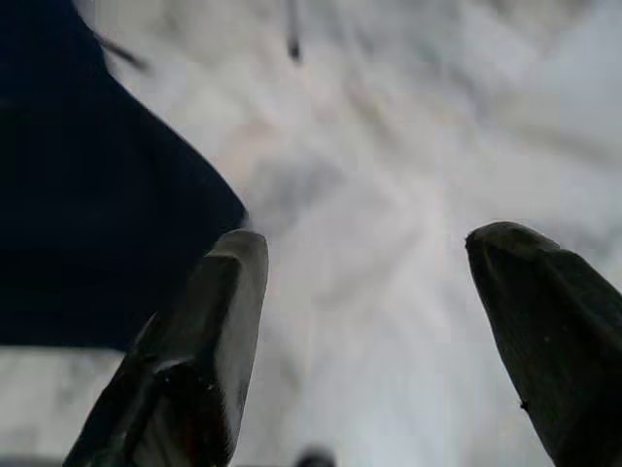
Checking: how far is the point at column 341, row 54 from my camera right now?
81.9 centimetres
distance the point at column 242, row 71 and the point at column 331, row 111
20.7 centimetres
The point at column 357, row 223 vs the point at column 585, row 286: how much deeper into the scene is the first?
68.7 centimetres
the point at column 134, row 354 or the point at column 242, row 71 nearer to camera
the point at column 134, row 354
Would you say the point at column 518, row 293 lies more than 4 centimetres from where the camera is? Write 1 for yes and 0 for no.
1
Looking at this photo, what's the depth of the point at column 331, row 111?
79.4 centimetres
